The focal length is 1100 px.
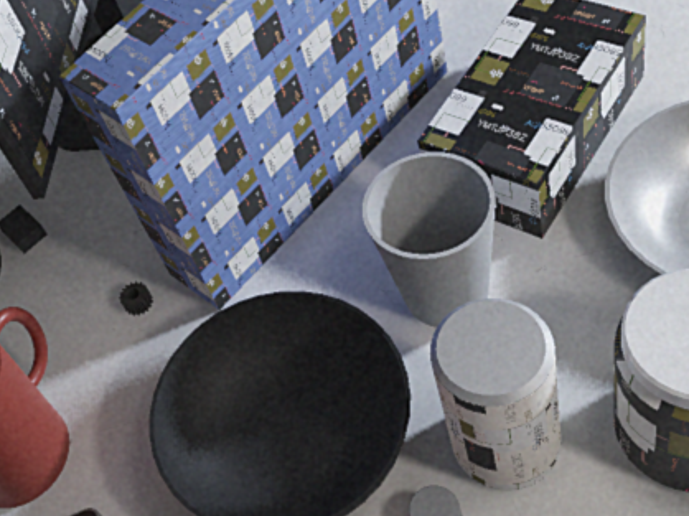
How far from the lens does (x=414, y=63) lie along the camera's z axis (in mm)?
846

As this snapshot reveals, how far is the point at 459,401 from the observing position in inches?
23.89

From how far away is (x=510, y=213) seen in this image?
784 millimetres

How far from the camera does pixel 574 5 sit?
2.679 feet

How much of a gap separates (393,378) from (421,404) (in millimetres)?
34

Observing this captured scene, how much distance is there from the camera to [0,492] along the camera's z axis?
0.722m

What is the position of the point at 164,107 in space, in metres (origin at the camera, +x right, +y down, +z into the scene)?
(-0.108, -0.090, 0.651)

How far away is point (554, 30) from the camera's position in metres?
0.807

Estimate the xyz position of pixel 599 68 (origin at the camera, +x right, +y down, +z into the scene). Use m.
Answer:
(0.175, -0.132, 0.779)

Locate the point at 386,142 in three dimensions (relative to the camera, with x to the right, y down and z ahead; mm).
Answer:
(33, -90, 863)

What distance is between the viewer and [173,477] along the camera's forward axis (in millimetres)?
694

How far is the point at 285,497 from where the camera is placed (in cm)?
71.0

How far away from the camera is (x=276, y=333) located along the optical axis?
759 millimetres
